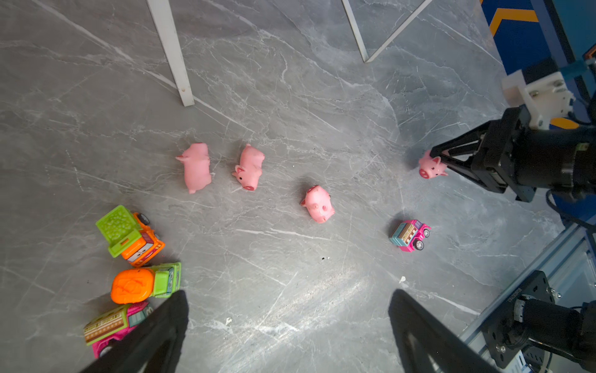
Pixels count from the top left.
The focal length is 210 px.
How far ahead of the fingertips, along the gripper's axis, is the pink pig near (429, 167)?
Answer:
About 22.8 cm
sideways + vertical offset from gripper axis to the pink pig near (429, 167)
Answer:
Right 21.3 cm, then down 3.4 cm
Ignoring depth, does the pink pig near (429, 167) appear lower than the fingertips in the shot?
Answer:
No
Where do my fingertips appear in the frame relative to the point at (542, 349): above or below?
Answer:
Above
